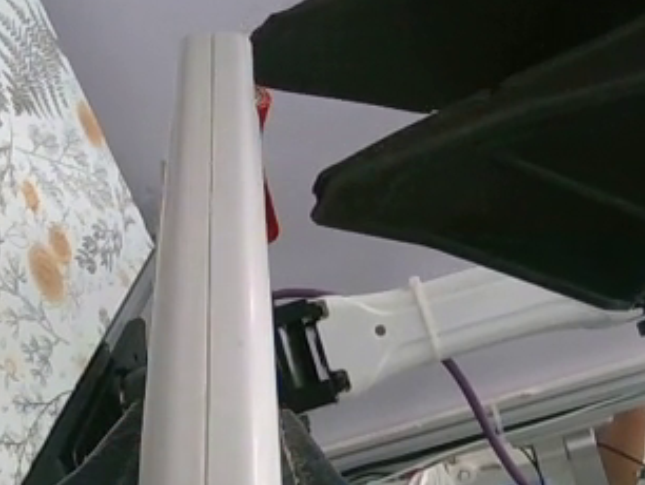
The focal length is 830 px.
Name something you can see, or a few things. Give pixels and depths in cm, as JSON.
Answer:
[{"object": "remote control", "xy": [207, 338], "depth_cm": 10.5}]

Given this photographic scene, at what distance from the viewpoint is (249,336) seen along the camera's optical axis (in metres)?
0.106

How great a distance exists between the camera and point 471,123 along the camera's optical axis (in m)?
0.163

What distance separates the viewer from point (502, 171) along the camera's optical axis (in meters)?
0.173

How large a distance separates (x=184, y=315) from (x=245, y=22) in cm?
66.4

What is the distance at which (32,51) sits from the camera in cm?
62.6

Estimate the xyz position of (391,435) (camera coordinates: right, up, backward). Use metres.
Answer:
(0.070, -0.200, -0.854)

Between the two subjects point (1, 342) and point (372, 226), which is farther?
point (1, 342)

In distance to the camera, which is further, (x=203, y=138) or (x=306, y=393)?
(x=306, y=393)

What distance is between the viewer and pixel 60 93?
65.2cm

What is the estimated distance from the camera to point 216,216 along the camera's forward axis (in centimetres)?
12.4

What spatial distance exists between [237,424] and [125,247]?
0.598 m

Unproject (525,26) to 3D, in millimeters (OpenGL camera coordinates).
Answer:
(51, 54, -222)

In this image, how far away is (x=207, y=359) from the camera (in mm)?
102

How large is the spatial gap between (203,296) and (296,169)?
682 millimetres

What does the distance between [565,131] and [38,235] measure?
16.59 inches

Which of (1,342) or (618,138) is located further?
(1,342)

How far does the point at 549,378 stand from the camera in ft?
2.803
